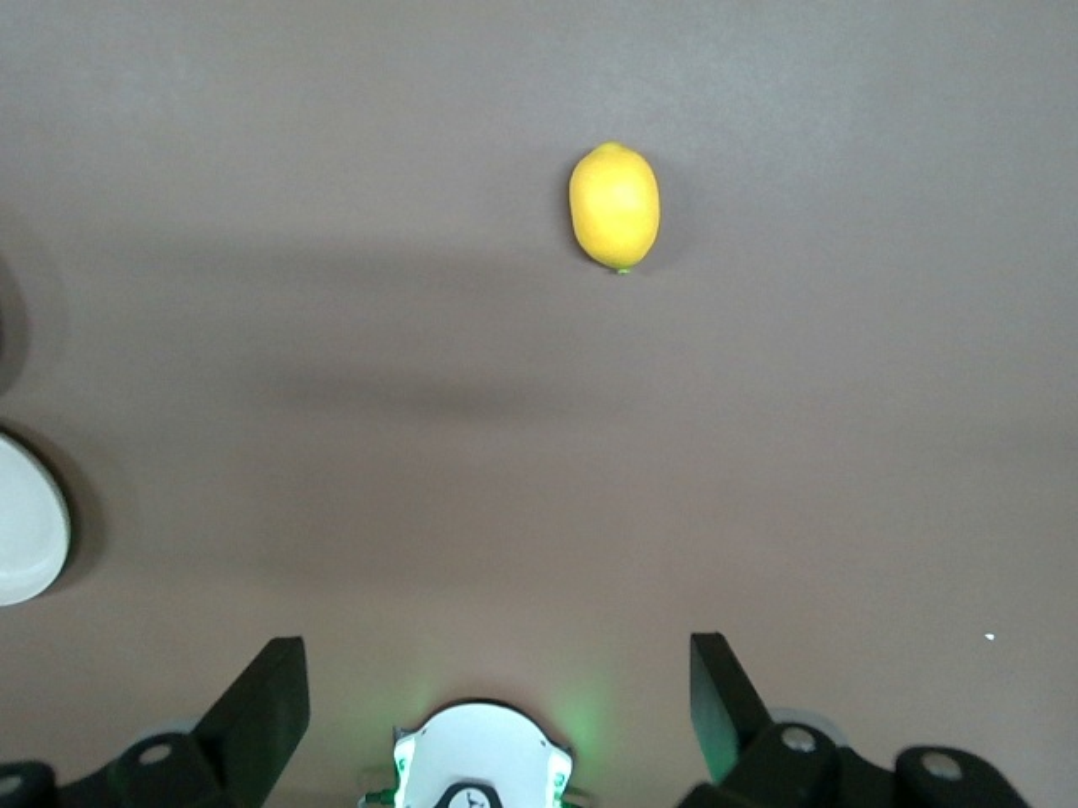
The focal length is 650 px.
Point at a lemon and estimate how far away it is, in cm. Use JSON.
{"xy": [612, 184], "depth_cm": 44.9}
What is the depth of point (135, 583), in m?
0.63
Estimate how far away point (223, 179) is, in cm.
50.2
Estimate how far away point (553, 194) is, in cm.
49.4
